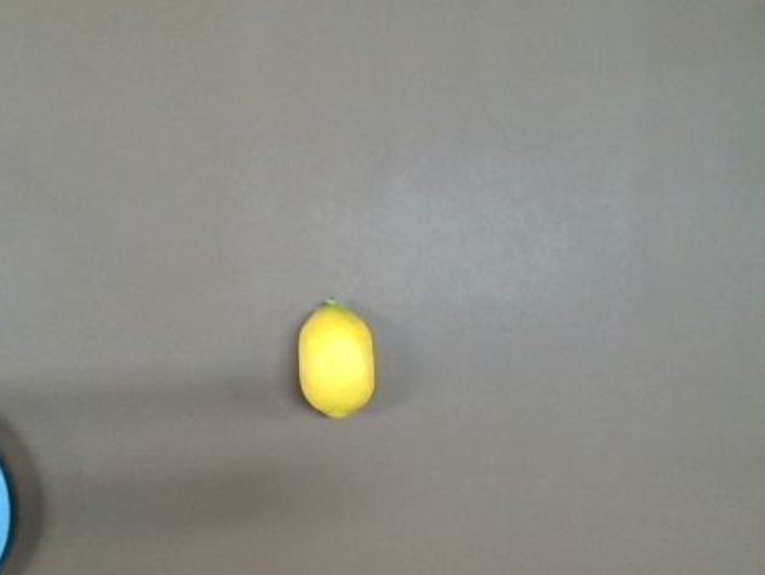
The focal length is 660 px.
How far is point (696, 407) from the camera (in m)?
0.546
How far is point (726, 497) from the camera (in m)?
0.554
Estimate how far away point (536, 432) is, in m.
0.551
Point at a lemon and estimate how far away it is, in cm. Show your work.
Location: (335, 335)
Endpoints: (336, 301), (336, 417)
Size in the image = 417 - 301 = 116 px
True size: about 8.9 cm
Depth = focal length * true size / size in the image = 660 * 8.9 / 116 = 50.6 cm
